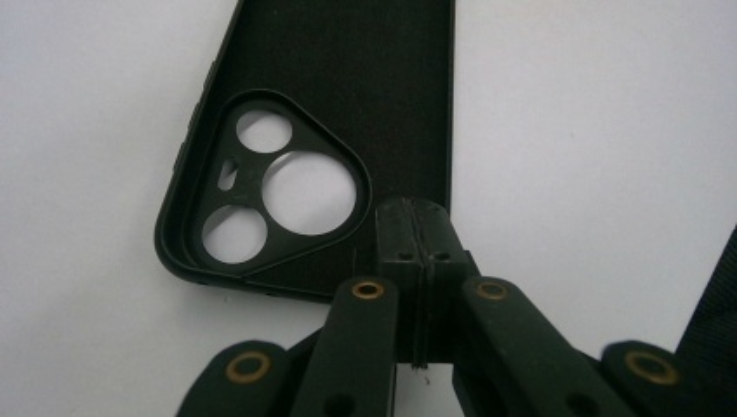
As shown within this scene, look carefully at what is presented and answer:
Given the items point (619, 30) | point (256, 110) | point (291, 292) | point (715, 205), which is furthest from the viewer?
point (619, 30)

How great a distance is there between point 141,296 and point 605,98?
0.181 metres

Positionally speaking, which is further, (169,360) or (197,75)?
(197,75)

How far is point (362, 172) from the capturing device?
11.1 centimetres

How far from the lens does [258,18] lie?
133mm

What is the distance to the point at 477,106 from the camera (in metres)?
0.142

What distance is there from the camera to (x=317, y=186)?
0.120 meters

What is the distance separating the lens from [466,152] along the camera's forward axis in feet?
0.435

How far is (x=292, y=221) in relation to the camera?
112mm

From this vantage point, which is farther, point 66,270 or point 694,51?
point 694,51

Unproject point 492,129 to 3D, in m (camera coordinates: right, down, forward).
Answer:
(0.046, -0.029, 0.140)

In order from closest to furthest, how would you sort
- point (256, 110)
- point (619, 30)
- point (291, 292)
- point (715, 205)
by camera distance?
point (291, 292) → point (256, 110) → point (715, 205) → point (619, 30)

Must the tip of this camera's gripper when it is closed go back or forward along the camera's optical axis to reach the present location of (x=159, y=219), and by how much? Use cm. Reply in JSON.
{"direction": "back", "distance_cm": 2.1}

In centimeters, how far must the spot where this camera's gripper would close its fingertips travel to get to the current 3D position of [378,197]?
1.3

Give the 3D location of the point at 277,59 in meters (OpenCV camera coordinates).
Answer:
(-0.030, -0.049, 0.125)

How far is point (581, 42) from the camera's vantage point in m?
0.163

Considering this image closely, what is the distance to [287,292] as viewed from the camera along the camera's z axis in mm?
94

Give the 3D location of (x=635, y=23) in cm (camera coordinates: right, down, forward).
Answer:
(12.4, -8.6, 17.3)

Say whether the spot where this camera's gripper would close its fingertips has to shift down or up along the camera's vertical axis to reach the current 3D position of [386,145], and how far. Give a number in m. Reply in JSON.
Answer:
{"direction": "up", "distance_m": 0.026}

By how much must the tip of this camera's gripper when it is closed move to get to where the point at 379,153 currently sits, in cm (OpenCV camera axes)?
(-0.7, -2.3, 0.3)

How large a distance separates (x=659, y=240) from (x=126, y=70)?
19.5 cm

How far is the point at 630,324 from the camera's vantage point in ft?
0.389

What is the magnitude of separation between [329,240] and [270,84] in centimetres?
5.6

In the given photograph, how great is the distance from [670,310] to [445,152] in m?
0.090

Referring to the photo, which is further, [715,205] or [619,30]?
[619,30]

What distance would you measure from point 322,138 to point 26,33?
4.31 inches

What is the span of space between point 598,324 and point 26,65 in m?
0.203
